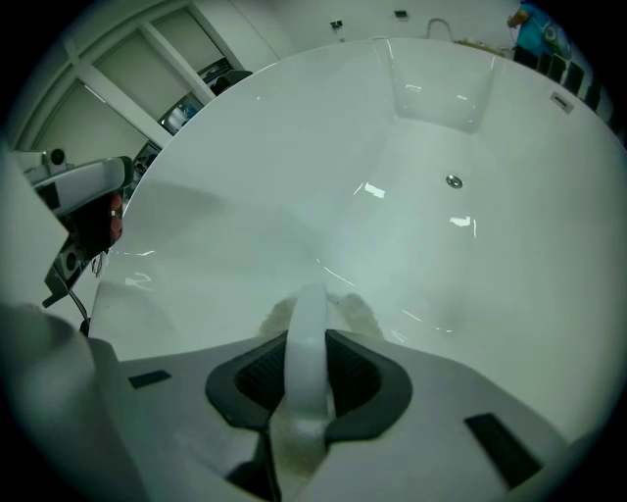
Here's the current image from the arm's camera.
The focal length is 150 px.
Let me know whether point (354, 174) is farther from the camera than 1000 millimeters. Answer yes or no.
no
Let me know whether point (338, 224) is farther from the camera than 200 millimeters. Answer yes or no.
yes
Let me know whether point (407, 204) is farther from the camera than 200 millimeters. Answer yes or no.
yes
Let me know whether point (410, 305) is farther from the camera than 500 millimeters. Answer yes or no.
no
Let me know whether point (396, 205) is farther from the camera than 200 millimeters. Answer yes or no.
yes
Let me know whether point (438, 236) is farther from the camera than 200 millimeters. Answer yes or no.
yes
